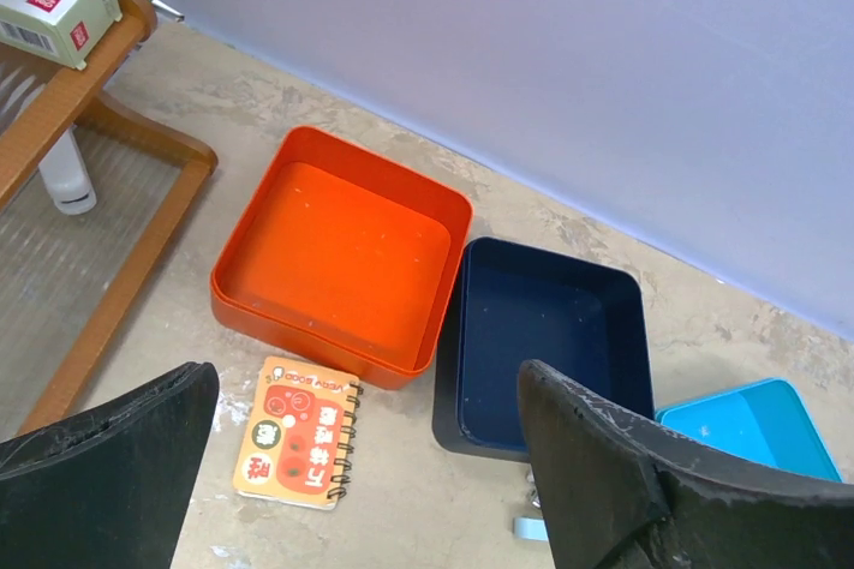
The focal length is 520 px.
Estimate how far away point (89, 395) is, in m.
0.38
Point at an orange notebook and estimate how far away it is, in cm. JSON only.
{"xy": [293, 466], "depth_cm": 39.3}
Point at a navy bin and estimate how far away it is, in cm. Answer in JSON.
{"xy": [544, 305], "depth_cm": 52.7}
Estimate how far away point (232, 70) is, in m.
0.54
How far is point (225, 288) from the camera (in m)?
0.44
